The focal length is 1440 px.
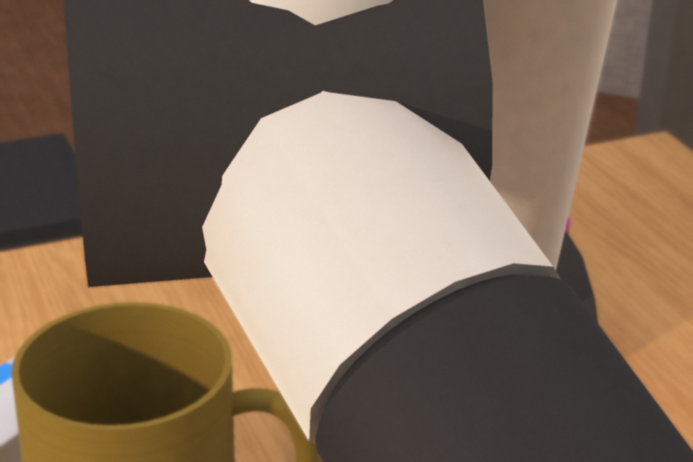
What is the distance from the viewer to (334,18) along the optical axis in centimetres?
26.3

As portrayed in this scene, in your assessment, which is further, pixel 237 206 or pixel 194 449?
pixel 194 449

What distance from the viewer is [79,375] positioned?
25.34 inches

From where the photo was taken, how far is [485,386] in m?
0.228

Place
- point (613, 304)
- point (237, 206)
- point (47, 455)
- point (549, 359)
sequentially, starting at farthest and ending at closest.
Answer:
point (613, 304) → point (47, 455) → point (237, 206) → point (549, 359)

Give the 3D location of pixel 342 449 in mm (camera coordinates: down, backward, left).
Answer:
(37, -242, 1)

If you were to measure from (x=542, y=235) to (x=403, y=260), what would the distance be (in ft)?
0.577

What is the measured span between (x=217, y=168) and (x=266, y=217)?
0.015 m

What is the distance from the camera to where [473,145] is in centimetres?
26.9

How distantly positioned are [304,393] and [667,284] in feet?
2.142

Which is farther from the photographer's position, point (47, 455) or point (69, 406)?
point (69, 406)

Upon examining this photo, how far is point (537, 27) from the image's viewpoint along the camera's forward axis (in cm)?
35.5

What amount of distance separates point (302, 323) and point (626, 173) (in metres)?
0.774

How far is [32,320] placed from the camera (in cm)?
82.4

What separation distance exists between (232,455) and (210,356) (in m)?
0.044

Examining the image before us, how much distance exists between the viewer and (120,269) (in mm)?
277

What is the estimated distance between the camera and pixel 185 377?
0.648 metres

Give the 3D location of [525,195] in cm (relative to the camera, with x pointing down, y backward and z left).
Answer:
(-1.0, -39.4, -4.9)

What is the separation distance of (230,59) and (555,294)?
0.236 feet

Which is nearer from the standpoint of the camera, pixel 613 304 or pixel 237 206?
pixel 237 206

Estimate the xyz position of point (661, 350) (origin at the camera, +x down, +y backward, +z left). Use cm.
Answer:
(6.7, -80.9, -17.7)

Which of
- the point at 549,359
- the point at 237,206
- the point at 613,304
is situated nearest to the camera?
the point at 549,359

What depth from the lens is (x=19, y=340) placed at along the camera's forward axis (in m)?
0.806
